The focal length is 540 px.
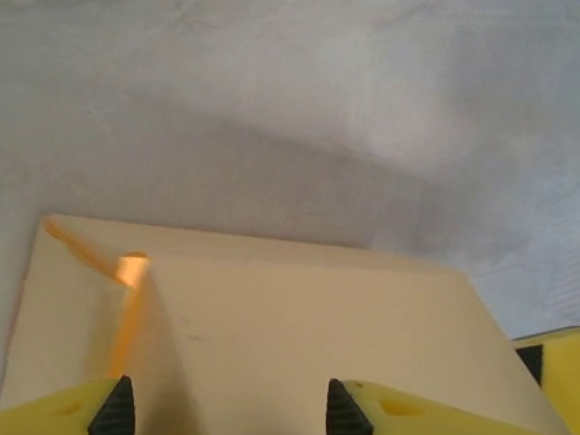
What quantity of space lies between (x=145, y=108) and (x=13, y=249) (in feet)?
0.159

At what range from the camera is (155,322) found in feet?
0.322

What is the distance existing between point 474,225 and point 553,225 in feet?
0.436

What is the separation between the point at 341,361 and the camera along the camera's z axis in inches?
4.53

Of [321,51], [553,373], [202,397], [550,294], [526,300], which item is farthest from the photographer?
[550,294]

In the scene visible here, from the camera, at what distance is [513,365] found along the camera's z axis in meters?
0.178

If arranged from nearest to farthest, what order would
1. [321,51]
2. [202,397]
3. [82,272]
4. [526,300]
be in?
[202,397]
[82,272]
[321,51]
[526,300]

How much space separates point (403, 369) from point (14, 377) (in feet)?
0.309

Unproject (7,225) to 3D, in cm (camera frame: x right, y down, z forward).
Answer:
(-6.6, 0.2, 12.0)

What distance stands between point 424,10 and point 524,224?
0.655ft

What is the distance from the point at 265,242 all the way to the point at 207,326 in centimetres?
7.8

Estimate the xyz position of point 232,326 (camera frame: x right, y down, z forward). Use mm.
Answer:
(-11, 21, 102)

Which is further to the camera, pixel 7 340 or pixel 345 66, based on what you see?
pixel 345 66

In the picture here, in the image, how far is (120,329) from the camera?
10.1 centimetres

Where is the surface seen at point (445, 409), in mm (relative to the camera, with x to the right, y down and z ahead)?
(22, 27, 80)

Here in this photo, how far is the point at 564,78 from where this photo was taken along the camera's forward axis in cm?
34.4

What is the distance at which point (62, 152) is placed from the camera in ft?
0.409

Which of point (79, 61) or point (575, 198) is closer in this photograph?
point (79, 61)

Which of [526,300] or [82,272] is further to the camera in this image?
[526,300]

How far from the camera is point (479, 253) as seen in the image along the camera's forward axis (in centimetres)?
32.9

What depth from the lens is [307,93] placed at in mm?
182

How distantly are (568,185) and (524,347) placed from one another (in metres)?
0.246

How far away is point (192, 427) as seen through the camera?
3.43 inches
